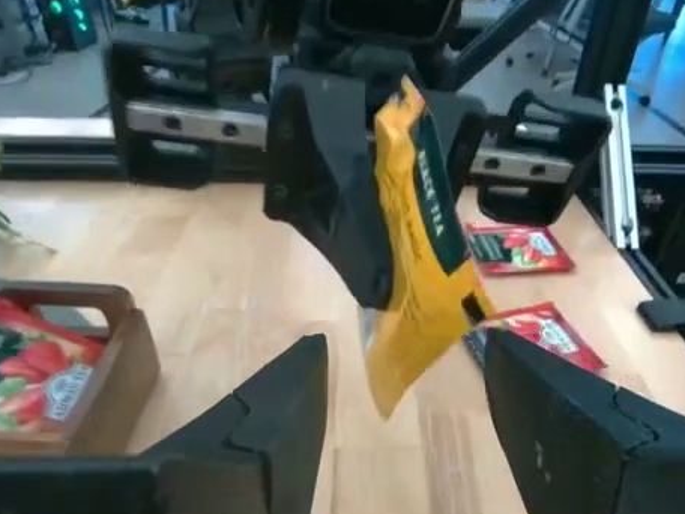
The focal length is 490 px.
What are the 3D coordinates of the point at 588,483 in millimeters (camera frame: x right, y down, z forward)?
(34, 31, 65)

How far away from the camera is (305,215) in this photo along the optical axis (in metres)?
0.171

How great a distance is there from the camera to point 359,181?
0.141 m

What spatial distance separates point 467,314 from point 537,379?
17mm

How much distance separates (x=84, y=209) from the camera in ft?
1.522

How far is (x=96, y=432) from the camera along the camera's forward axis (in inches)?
8.76

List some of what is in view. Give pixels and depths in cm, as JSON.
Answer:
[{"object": "orange-yellow tea sachet", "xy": [416, 254], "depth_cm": 10.0}]

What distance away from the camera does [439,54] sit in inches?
7.31

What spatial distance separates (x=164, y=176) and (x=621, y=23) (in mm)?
407

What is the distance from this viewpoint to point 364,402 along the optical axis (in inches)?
10.95

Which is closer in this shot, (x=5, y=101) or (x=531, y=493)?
(x=531, y=493)

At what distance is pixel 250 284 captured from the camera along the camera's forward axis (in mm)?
368

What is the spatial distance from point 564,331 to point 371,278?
23.9 centimetres

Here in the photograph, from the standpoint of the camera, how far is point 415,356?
0.101 m

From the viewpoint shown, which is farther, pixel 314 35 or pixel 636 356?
pixel 636 356

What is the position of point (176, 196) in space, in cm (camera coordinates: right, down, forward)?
(-16.4, -6.0, 48.6)

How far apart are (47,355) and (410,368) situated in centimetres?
21.0

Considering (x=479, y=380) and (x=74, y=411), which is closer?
(x=74, y=411)
